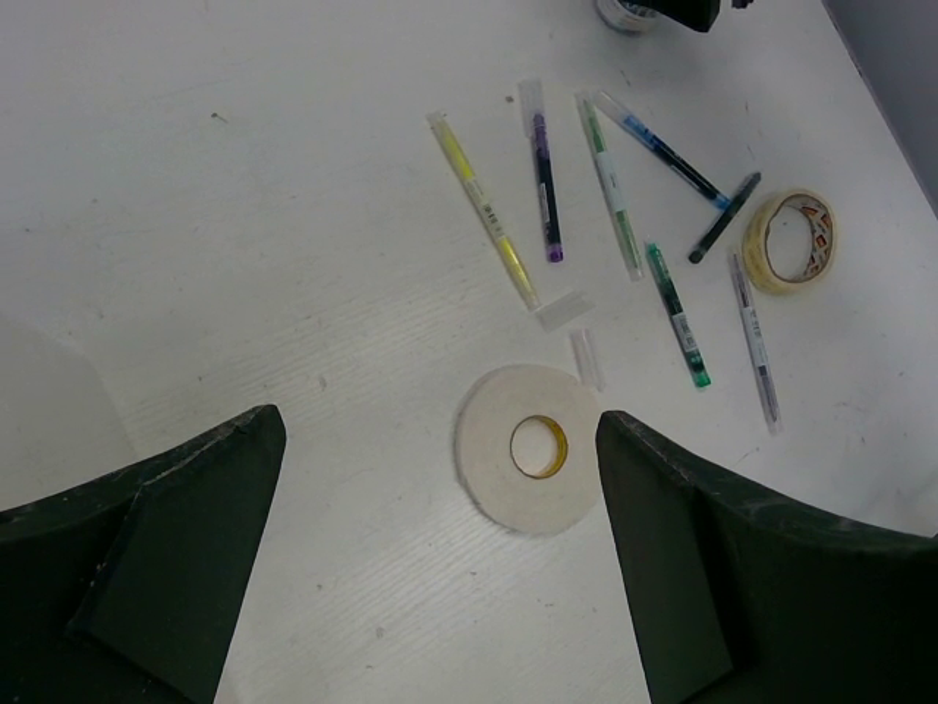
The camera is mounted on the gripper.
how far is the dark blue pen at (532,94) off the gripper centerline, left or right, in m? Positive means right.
0.060
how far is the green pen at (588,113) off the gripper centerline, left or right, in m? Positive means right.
0.105
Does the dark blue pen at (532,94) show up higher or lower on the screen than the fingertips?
Higher.
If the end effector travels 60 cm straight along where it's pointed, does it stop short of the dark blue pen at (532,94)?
No.
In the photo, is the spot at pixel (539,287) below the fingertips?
No.
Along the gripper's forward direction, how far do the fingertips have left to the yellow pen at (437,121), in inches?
12.0
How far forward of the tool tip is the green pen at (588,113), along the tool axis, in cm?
34.9
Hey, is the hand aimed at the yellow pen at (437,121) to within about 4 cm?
No.
